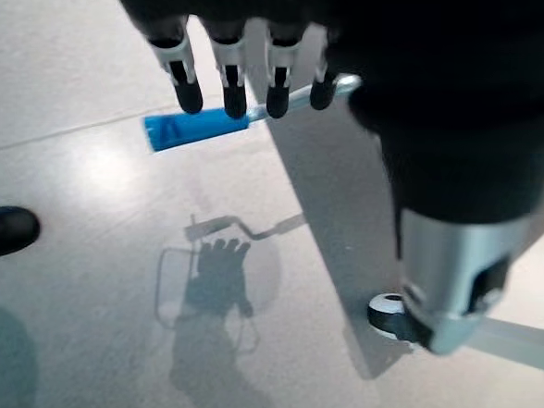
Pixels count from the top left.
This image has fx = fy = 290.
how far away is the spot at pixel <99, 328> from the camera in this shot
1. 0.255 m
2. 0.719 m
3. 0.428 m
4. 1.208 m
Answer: 3
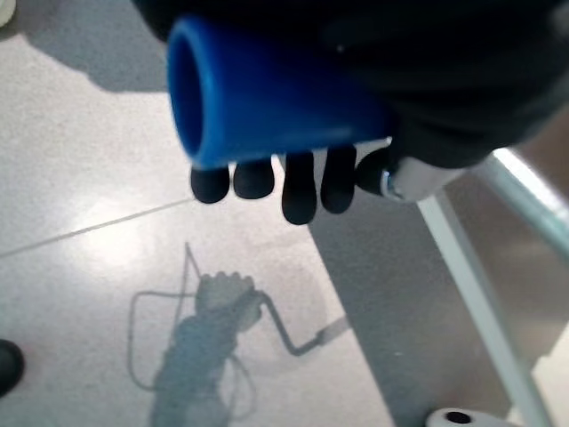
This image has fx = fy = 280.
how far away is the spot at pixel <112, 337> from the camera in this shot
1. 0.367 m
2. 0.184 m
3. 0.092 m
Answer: 1
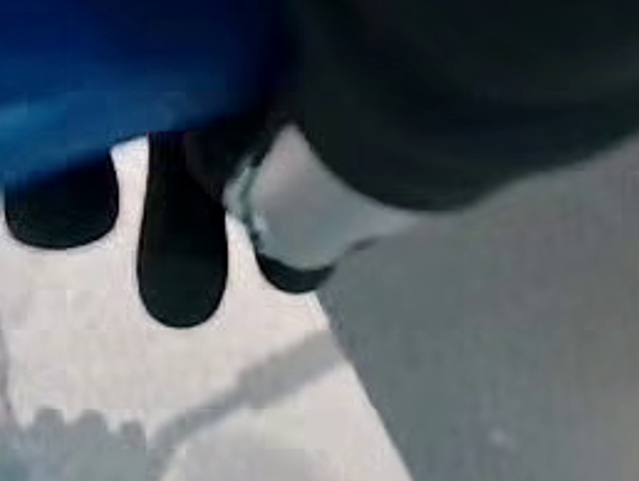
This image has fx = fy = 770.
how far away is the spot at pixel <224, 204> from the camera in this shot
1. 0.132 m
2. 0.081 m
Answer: 1
